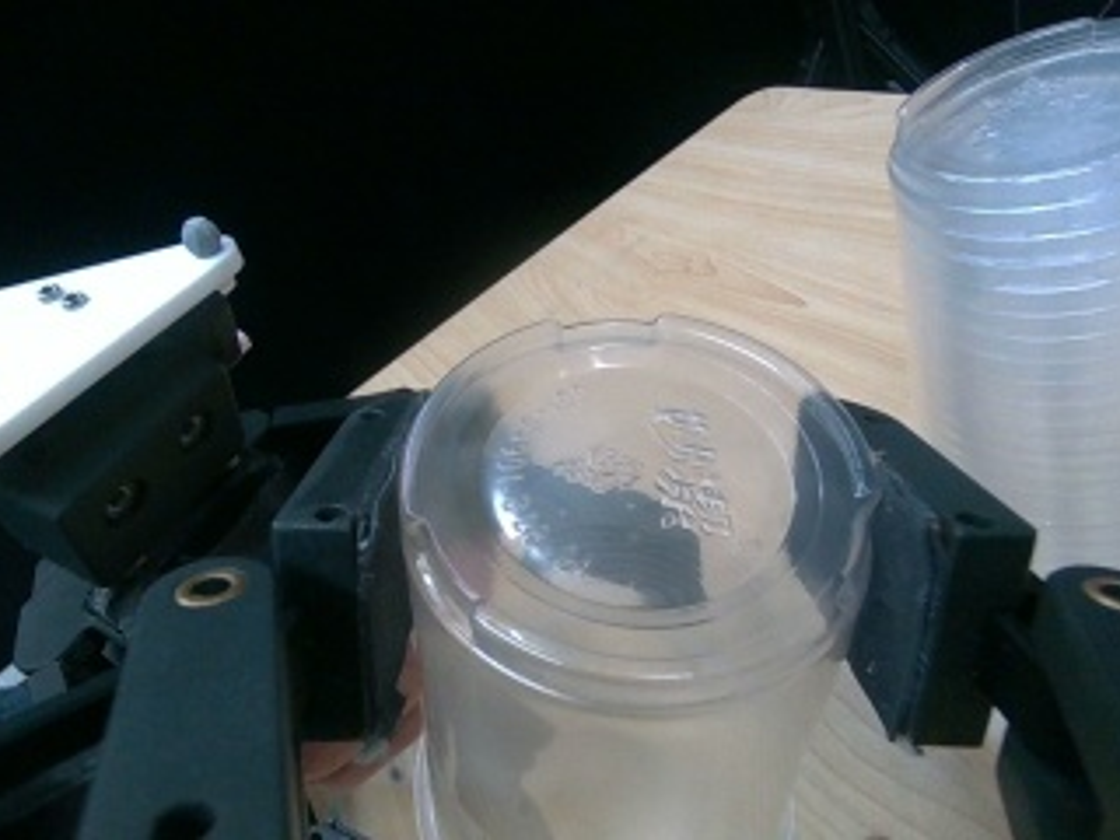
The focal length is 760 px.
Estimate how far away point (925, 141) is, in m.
0.129
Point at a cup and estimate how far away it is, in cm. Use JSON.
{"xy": [638, 474], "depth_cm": 9.0}
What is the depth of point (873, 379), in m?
0.345
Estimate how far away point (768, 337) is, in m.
0.396
